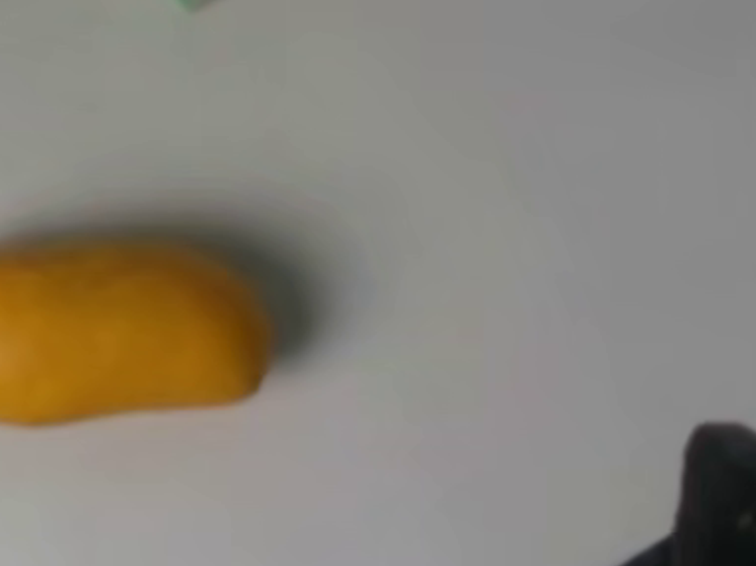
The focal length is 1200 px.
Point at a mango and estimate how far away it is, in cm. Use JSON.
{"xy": [40, 334], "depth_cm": 36.4}
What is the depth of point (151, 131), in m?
0.43
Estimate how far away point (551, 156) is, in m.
0.43
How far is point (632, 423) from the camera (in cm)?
42.0
